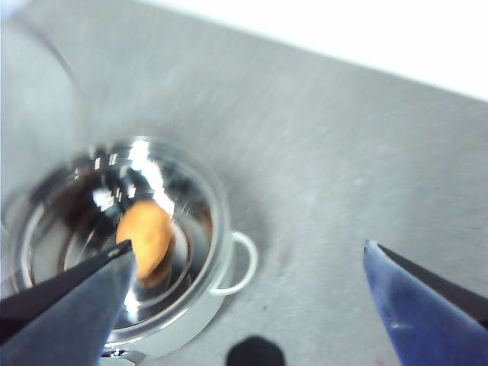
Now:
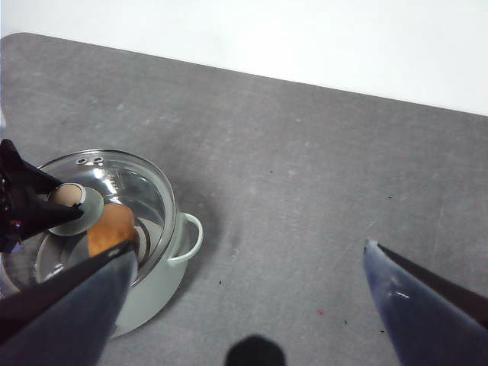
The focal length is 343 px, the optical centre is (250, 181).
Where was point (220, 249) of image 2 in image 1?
[268, 267]
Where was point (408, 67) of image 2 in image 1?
out of view
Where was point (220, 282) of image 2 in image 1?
[264, 308]
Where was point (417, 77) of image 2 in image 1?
out of view
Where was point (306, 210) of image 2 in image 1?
[372, 231]
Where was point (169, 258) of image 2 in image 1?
[213, 289]
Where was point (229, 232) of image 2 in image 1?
[280, 246]
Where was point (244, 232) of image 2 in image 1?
[297, 250]
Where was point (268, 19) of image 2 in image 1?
out of view
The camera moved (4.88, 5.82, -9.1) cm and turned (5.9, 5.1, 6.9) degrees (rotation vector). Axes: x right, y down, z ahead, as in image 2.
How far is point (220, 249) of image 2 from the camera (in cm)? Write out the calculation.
Match in image 1: (268, 267)
Lens distortion: small
Corrected for the turn = (268, 267) rotated by (-5.9, -5.1, -6.9) degrees = (250, 304)
Disparity in y = 304 - 249 = 55 px
Pixels from centre = 304 - 181 = 123 px
Depth = (focal length · move down - pixels from centre · move ahead) / disparity = (343 · 5.82 - 123 · (-9.1)) / 55 = (1996.26 - (-1119.3)) / 55 = 3115.56 / 55 = 56.6 cm
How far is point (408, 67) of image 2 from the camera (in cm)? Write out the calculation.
Match in image 1: out of view, so can't triangulate
Depth ≈ 73.7 cm
